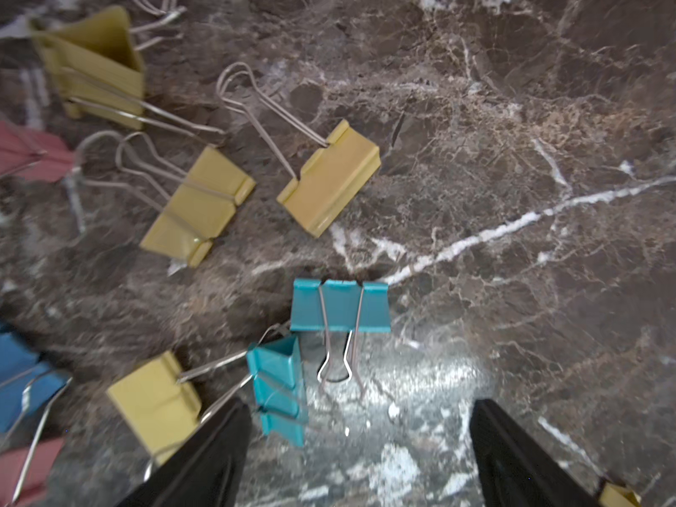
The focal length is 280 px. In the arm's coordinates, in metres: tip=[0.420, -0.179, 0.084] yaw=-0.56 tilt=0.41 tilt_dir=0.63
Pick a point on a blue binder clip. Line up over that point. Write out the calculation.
Blue binder clip: pixel (331, 305)
Where the gripper would land: (341, 334)
Error right in the image: about -0.006 m
Error up in the image: about 0.020 m
Image right, in the arm's axes = (cos(yaw), sin(yaw)) = (cos(-0.56), sin(-0.56)) = (0.847, -0.531)
Image up, in the arm's axes = (-sin(yaw), cos(yaw)) = (0.531, 0.847)
Move = error right * image right + error up * image up = -0.006 * (0.847, -0.531) + 0.020 * (0.531, 0.847) = (0.006, 0.020) m
Goal = tip + move = (0.420, -0.179) + (0.006, 0.020) = (0.426, -0.159) m
Length of the move = sqrt(0.006^2 + 0.020^2) = 0.021 m
Lined up before the move (within 0.02 m)? 0.021 >= 0.02, so no
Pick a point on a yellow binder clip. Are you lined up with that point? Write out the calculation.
Yellow binder clip: pixel (342, 164)
Where the gripper would land: (341, 334)
Error right in the image: about 0.000 m
Error up in the image: about 0.086 m
Image right, in the arm's axes = (cos(yaw), sin(yaw)) = (cos(-0.56), sin(-0.56)) = (0.847, -0.531)
Image up, in the arm's axes = (-sin(yaw), cos(yaw)) = (0.531, 0.847)
Move = error right * image right + error up * image up = 0.000 * (0.847, -0.531) + 0.086 * (0.531, 0.847) = (0.046, 0.073) m
Goal = tip + move = (0.420, -0.179) + (0.046, 0.073) = (0.466, -0.106) m
Length of the move = sqrt(0.046^2 + 0.073^2) = 0.086 m
Lined up (within 0.02 m)? 0.086 >= 0.02, so no
